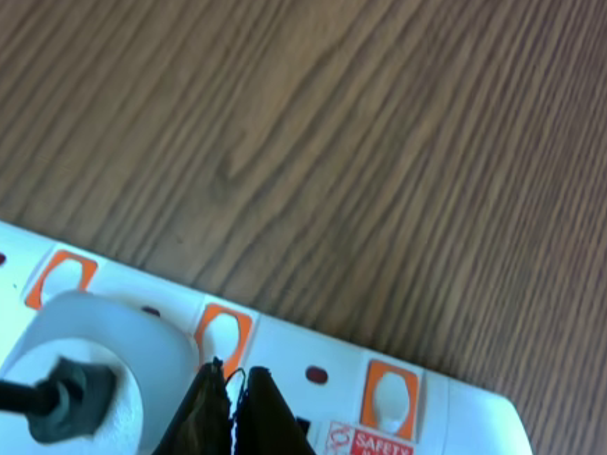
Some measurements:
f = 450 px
1. From the viewpoint of this shot, is pixel (528,336) under 10 centimetres away?
No
2. Determine the distance from pixel (458,322) to pixel (38,137). No need to be exact. Reply in plain English.
It comes to 18 centimetres.
3. Length of the straight line joining pixel (458,162) and pixel (528,336)? No need to be exact. Reply in plain English.
Close to 7 centimetres.
4. distance pixel (352,347) and pixel (517,299)
No need to be exact. Reply in plain English.
7 centimetres
5. Which is farther out, pixel (458,162) or pixel (352,347)? Reply in plain English.
Pixel (458,162) lies farther out.
6. I'd like the distance from the camera to pixel (38,137). No need to be exact. Reply in plain English.
17 centimetres.
7. Are the camera and pixel (458,322) separated by more than 8 centimetres?
Yes
